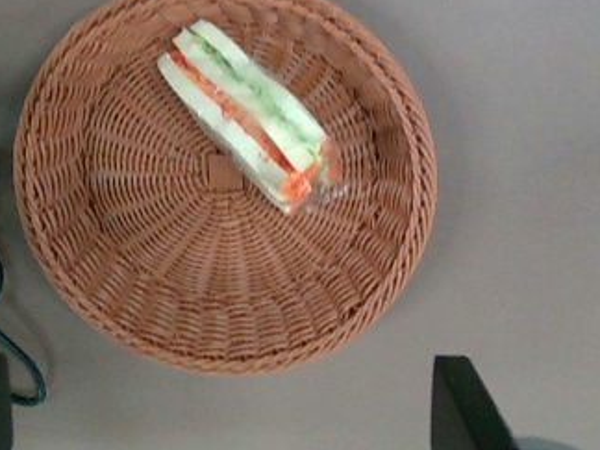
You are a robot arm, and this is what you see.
Query: Which side of the frame, left or right, holds the round reddish-brown wicker basket near x=73, y=236?
Result: left
Query: Someone sees this photo directly on a screen. Which half, right or left, should they look at to find the part of the round reddish-brown wicker basket near x=73, y=236?
Result: left
